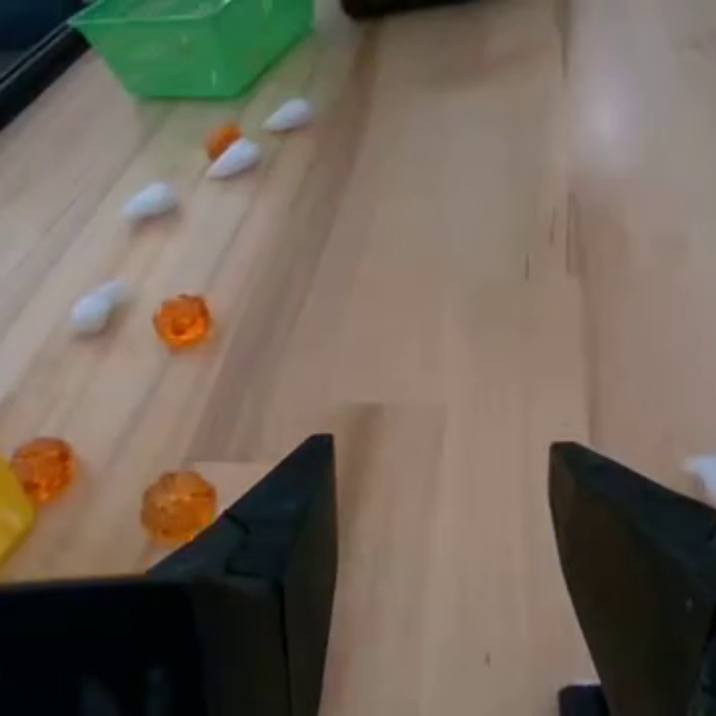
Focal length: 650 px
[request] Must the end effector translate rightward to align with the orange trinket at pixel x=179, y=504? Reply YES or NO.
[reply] NO
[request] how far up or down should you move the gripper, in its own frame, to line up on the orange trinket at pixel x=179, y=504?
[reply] Down by 5.4 cm.
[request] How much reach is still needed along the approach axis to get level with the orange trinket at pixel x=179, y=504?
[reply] About 7.7 cm.
